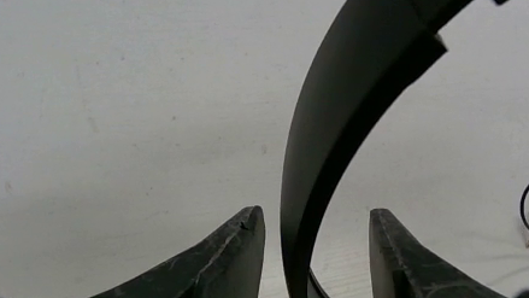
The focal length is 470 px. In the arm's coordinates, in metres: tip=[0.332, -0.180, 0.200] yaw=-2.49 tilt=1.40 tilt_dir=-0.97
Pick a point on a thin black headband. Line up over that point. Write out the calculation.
Thin black headband: pixel (353, 52)
Spot straight below the gripper: (315, 218)
Error right in the image ≈ -0.017 m (as if seen from straight overhead; perspective puts the point's pixel right of the landing spot)
Error up in the image ≈ -0.009 m (as if seen from straight overhead; perspective puts the point's pixel above the landing spot)
Image right, in the arm's axes = (cos(yaw), sin(yaw)) = (cos(-2.49), sin(-2.49)) = (-0.795, -0.606)
Image up, in the arm's axes = (-sin(yaw), cos(yaw)) = (0.606, -0.795)
Move = error right * image right + error up * image up = -0.017 * (-0.795, -0.606) + (-0.009) * (0.606, -0.795) = (0.008, 0.017) m
Target = tip + move = (0.332, -0.180) + (0.008, 0.017) = (0.340, -0.163) m
Length of the move = sqrt(0.008^2 + 0.017^2) = 0.019 m
Lined up already (within 0.02 m)? 0.019 < 0.02, so yes
